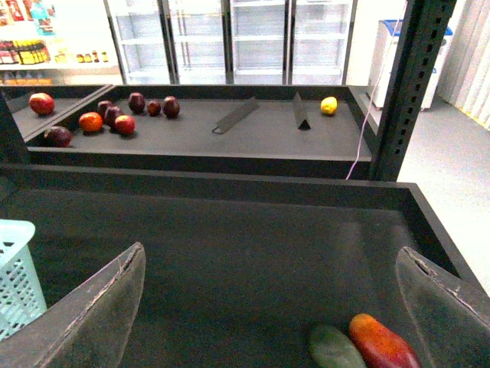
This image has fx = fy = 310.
What's the forward offset of the orange-red fruit located at [381, 348] from the fingertips along the tool axis, in m?
Answer: 0.191 m.
What lateral offset do the fingertips have to make up to be aligned with the orange-red fruit located at [381, 348], in m?
Answer: 0.192 m right.
